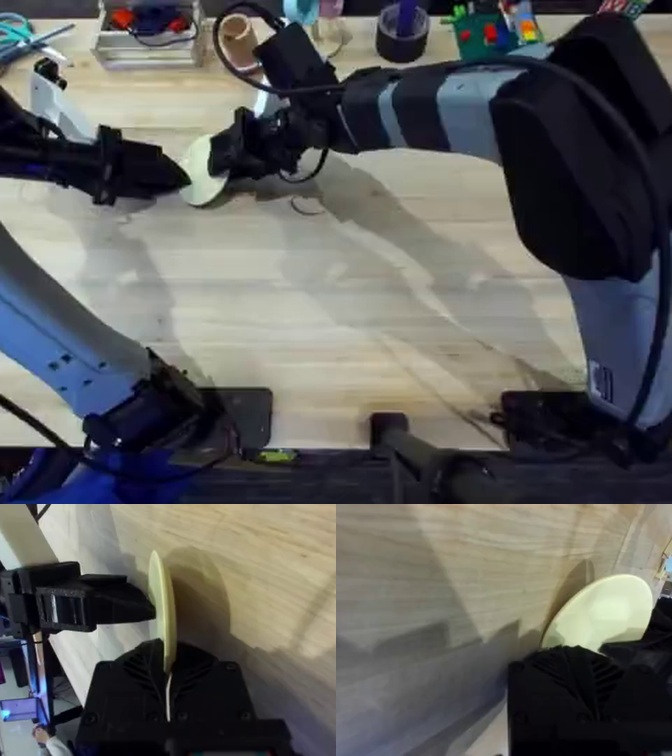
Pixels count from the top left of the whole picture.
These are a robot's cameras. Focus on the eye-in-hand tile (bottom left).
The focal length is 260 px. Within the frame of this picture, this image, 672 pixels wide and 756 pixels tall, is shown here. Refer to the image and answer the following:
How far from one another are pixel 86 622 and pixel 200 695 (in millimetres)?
130

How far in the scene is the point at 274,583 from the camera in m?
0.152

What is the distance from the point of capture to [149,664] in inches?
6.05

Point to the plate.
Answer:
(163, 609)

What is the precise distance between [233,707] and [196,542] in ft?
0.420

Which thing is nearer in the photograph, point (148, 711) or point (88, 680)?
point (148, 711)

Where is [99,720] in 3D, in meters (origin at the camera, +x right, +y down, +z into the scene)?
(-0.031, 0.041, 0.116)

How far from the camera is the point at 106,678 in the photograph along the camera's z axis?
5.64 inches

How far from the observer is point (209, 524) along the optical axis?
182 millimetres

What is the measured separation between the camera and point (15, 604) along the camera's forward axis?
223 mm

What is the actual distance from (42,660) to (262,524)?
1.358 meters

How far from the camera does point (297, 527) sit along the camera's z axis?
0.442ft

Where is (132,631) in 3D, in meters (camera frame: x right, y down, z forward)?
(-0.044, 0.002, 0.313)

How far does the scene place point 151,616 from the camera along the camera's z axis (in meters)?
0.238

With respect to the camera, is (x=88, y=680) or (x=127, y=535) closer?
(x=127, y=535)

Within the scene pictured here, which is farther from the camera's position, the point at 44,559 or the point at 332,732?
the point at 44,559

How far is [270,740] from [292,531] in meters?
0.106

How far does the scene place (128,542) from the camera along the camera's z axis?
27.6 cm
